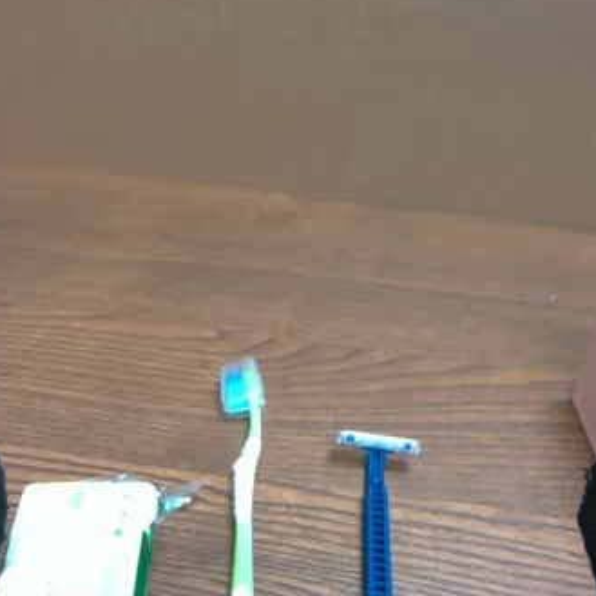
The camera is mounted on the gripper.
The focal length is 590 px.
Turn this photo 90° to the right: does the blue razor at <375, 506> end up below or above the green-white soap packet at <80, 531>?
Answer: below
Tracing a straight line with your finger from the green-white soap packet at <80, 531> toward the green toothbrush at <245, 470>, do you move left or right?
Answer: right
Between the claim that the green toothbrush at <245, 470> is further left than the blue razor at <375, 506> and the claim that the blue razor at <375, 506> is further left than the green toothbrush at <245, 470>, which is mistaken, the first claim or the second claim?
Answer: the second claim
